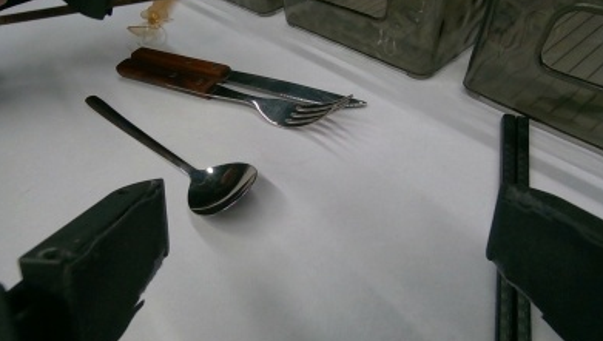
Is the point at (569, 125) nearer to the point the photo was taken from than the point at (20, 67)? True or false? true
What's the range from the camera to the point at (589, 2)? about 14.1 cm
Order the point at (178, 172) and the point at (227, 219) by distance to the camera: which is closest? the point at (227, 219)
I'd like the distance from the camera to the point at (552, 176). about 16.4 cm
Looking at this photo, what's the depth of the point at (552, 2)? about 15.0 cm
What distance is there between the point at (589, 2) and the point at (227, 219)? about 18.5 cm
